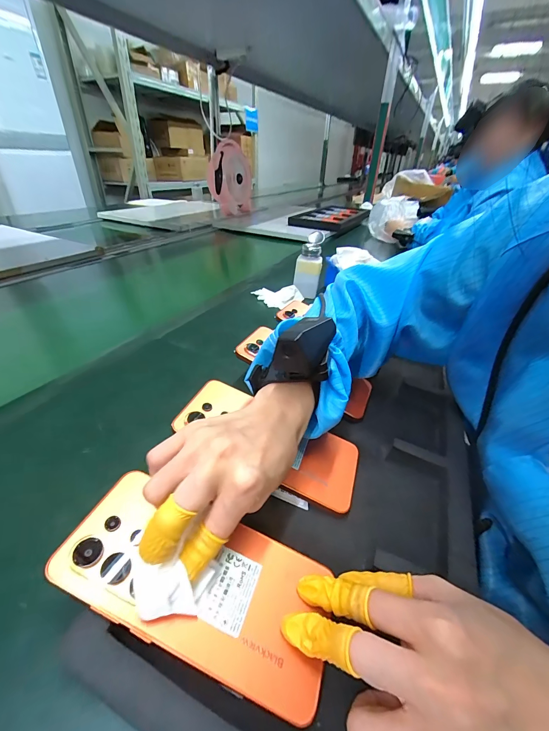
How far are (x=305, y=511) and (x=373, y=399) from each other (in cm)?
17.4

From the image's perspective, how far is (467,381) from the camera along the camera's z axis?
310 mm

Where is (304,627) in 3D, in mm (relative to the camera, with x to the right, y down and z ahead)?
(17, 151, 174)

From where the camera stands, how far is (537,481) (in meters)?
0.199

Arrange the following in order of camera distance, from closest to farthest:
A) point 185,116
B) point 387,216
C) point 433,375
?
point 433,375 → point 387,216 → point 185,116

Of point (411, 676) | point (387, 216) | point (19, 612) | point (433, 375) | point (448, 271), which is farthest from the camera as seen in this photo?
point (387, 216)

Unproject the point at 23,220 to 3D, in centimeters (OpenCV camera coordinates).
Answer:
(-107.9, -62.2, 130.4)

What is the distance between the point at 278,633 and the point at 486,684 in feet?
0.343

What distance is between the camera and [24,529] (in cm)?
23.9

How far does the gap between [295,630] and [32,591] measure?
0.590ft

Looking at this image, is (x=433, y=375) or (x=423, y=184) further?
(x=423, y=184)

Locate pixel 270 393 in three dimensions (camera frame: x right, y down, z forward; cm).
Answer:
(-0.3, 2.3, 25.5)

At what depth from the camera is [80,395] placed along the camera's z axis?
0.351 meters

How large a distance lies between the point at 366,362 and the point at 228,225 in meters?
1.020

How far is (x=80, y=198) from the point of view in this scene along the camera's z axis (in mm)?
1865

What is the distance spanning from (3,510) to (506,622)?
358mm

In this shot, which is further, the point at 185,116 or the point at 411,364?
the point at 185,116

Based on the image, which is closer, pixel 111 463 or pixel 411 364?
pixel 111 463

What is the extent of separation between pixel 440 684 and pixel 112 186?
266.2 centimetres

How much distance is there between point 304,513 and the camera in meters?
0.257

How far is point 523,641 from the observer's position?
6.02 inches

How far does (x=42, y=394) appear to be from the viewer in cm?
35.5

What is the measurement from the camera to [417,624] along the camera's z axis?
15.0 centimetres
